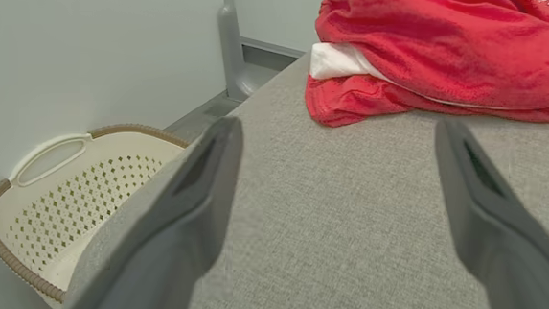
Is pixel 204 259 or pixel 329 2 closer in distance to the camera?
pixel 204 259

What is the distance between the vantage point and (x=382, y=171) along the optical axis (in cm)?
28.7

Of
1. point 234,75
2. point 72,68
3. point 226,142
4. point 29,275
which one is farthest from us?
point 234,75

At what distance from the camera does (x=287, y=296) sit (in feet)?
0.786

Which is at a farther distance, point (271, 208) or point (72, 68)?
point (72, 68)

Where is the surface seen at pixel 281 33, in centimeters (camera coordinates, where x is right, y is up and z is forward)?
(1.5, 27.4, 103.9)

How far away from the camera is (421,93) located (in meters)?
0.311

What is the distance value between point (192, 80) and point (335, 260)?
2.066 feet

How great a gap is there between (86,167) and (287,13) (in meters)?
0.532

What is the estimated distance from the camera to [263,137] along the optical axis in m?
0.332

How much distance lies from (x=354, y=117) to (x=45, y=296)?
1.298 feet

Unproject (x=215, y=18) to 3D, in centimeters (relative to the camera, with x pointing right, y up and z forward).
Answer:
(-10.3, 23.8, 81.3)

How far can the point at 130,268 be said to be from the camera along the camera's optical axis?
0.239ft

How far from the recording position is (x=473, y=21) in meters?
0.294

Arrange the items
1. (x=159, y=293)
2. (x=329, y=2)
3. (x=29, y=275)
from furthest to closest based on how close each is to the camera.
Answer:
(x=29, y=275) → (x=329, y=2) → (x=159, y=293)

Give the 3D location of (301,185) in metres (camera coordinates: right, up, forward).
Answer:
(0.017, -0.019, 0.287)

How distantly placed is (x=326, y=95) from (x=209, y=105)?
578mm

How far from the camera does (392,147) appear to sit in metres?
0.304

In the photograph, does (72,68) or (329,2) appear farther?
(72,68)

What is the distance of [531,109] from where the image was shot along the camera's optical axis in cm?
30.0

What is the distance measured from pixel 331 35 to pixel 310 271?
195mm

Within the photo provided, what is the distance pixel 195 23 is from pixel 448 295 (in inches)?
26.14

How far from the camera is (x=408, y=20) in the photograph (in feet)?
1.012
